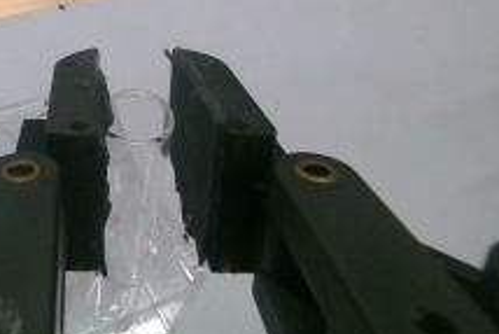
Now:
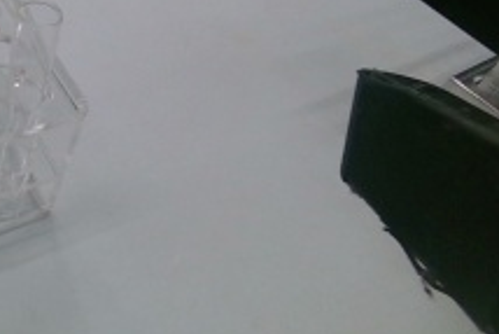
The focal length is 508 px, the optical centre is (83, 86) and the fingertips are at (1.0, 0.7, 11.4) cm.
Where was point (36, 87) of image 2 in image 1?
[136, 243]
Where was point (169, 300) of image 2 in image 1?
out of view
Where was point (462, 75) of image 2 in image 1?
out of view
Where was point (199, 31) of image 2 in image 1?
[332, 80]
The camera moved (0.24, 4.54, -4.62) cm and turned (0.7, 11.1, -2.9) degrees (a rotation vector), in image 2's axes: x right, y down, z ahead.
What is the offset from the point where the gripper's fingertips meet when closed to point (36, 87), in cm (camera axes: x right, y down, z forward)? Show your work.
Same point in image 1: (136, 243)
Lens distortion: small
With the camera's turn undone = (136, 243) rotated by (-0.7, -11.1, 2.9) degrees = (29, 250)
Parallax in y = 250 − 87 = 163 px
Pixels from centre = 250 − 86 = 164 px
Depth = (focal length × move down − pixels from centre × move ahead) ÷ parallax = (508 × 4.54 − 164 × (-4.62)) ÷ 163 = (2306.32 − (-757.68)) ÷ 163 = 3064 ÷ 163 = 18.8 cm
Right of the camera = (x − centre x) × depth ÷ focal length = (36 − 83) × 18.8 ÷ 508 = -1.7 cm
Down from the camera = (y − centre y) × depth ÷ focal length = (87 − 86) × 18.8 ÷ 508 = 0.0 cm
Offset = (right, down, depth) − fingertips = (-1.7, 0.0, 18.8) − (1.0, 0.7, 11.4) = (-2.7, -0.7, 7.4) cm
Between the fingers? no
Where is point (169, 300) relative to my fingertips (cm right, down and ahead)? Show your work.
Same point in image 1: out of view, so can't triangulate
Depth ≈ 21.7 cm
Right of the camera = (x − centre x) × depth ÷ focal length = (169 − 83) × 21.7 ÷ 508 = 3.7 cm
Down from the camera = (y − centre y) × depth ÷ focal length = (300 − 86) × 21.7 ÷ 508 = 9.1 cm
Offset = (right, down, depth) − fingertips = (3.7, 9.1, 21.7) − (1.0, 0.7, 11.4) = (2.7, 8.4, 10.3) cm
Between the fingers? no
